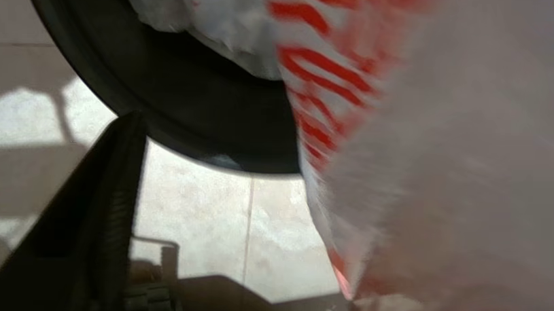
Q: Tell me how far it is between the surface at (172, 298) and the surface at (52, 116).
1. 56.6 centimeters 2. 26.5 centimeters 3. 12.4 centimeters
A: 2
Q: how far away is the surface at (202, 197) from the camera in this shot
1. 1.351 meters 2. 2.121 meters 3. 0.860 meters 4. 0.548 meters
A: 4
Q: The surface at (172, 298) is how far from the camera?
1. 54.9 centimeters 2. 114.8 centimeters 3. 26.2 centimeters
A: 1
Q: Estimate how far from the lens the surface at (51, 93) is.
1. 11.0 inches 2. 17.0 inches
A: 2
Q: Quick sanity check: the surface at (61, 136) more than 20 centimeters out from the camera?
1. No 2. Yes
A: 2
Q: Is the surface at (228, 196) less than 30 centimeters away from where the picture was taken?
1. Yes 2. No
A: 2
